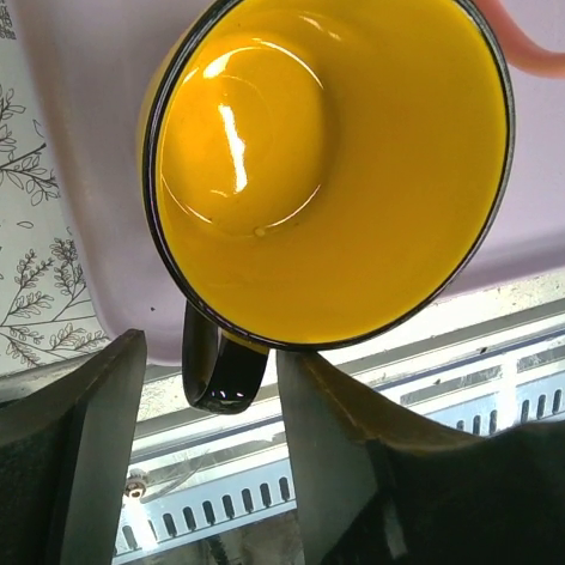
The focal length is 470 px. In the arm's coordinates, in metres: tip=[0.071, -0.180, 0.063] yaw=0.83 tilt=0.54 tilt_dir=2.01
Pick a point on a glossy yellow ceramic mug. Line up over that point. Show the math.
Glossy yellow ceramic mug: at (328, 131)
Spot straight below the gripper: (208, 342)
Gap right in the picture ≈ 0.040 m
Gap up in the picture ≈ 0.063 m
Picture right, in the arm's axes = (cos(yaw), sin(yaw)) = (cos(0.83), sin(0.83)) = (0.675, 0.738)
Picture up, in the arm's axes = (-sin(yaw), cos(yaw)) = (-0.738, 0.675)
Move = gap right · picture right + gap up · picture up = 0.040 · (0.675, 0.738) + 0.063 · (-0.738, 0.675) = (-0.019, 0.072) m
New position = tip + move = (0.071, -0.180) + (-0.019, 0.072) = (0.052, -0.108) m
Length of the move = √((-0.019)² + 0.072²) = 0.074 m
Lined up to begin with (within 0.02 m)? 0.074 ≥ 0.02, so no
